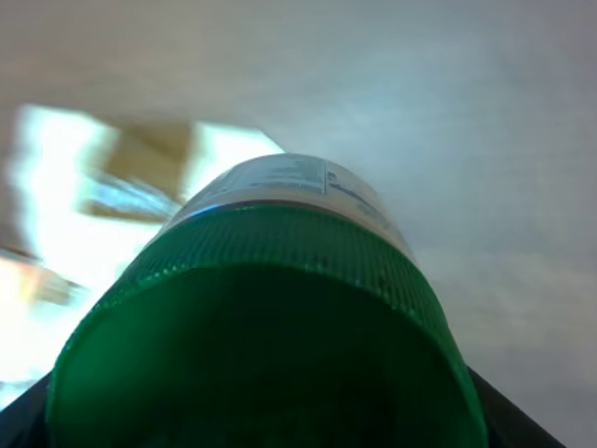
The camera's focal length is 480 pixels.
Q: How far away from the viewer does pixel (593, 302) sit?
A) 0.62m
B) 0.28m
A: B
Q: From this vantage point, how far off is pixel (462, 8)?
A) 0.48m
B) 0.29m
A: B
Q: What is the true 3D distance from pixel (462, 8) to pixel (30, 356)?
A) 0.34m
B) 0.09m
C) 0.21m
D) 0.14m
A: A
